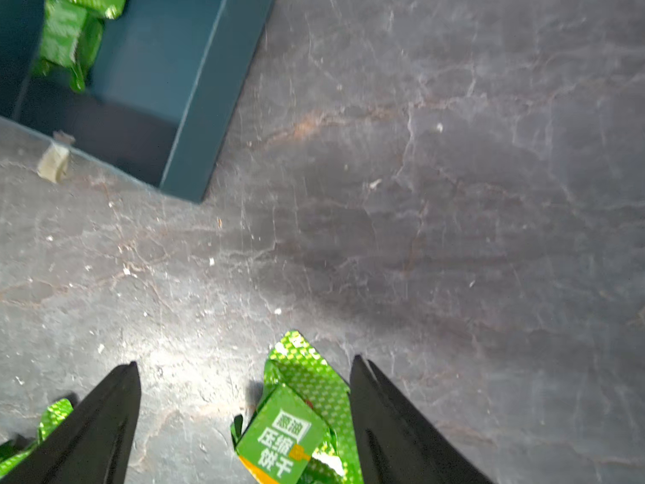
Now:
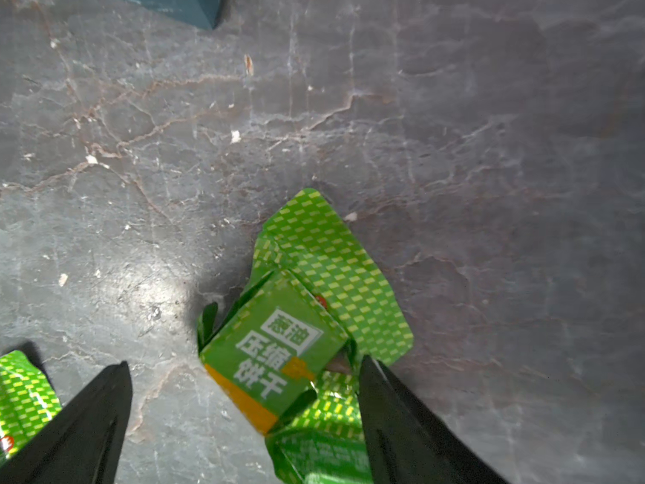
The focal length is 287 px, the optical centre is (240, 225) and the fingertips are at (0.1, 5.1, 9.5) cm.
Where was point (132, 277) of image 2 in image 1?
[146, 347]
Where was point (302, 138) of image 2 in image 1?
[249, 264]
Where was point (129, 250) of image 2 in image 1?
[145, 329]
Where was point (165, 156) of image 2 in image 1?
[171, 271]
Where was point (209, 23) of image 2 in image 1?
[198, 199]
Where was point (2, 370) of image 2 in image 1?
[53, 413]
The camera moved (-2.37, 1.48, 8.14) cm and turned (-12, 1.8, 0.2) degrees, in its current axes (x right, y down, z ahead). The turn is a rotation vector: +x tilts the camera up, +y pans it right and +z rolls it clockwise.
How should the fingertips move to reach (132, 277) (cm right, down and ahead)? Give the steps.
Match in image 1: (146, 347)
Lens distortion: small
With the camera's turn undone = (146, 347) rotated by (12, -1.8, -0.2) degrees = (142, 282)
Disparity in x = 142 - 132 = 10 px
Pixels from centre = 142 - 240 = -98 px
Depth = (focal length × move right - pixels from centre × move ahead) / disparity = (287 × (-2.37) - (-98) × 8.14) / 10 = (-680.19 - (-797.72)) / 10 = 117.53 / 10 = 11.8 cm
Right of the camera = (x - centre x) × depth / focal length = (132 - 240) × 11.8 / 287 = -4.4 cm
Down from the camera = (y - centre y) × depth / focal length = (277 - 225) × 11.8 / 287 = 2.1 cm
From the fingertips = (right, down, depth) - fingertips = (-4.4, 2.1, 11.8) - (0.1, 5.1, 9.5) = (-4.5, -3.0, 2.3) cm
Between the fingers? no
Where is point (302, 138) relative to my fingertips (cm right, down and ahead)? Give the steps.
Match in image 1: (249, 264)
Lens distortion: small, but non-square pixels can throw off triangulation
Estimated depth ≈ 10.8 cm
Right of the camera ≈ 2.3 cm
Down from the camera ≈ -3.0 cm
From the fingertips = (right, down, depth) - fingertips = (2.3, -3.0, 10.8) - (0.1, 5.1, 9.5) = (2.2, -8.1, 1.3) cm
Between the fingers? no
